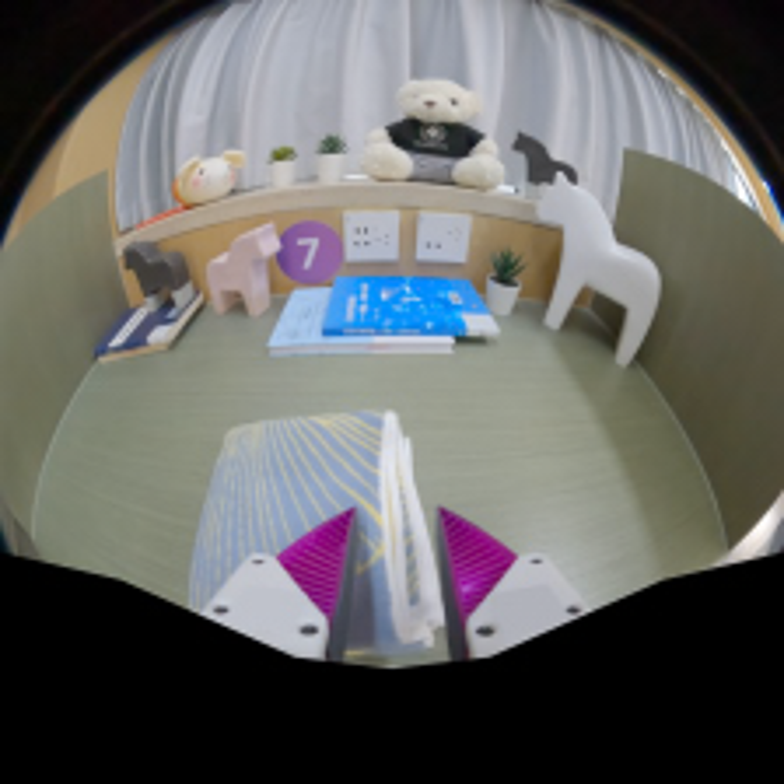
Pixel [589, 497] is 0 millimeters above the work surface.
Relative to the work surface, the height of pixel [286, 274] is 43 millimeters.
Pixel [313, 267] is 52 millimeters above the work surface.
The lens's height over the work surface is 240 millimeters.
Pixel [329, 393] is 0 millimeters above the work surface.
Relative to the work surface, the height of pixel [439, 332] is 21 millimeters.
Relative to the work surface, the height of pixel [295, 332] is 15 millimeters.
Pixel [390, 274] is 36 millimeters above the work surface.
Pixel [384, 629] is 18 millimeters above the work surface.
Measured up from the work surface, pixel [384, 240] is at 100 millimeters.
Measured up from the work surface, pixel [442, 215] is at 147 millimeters.
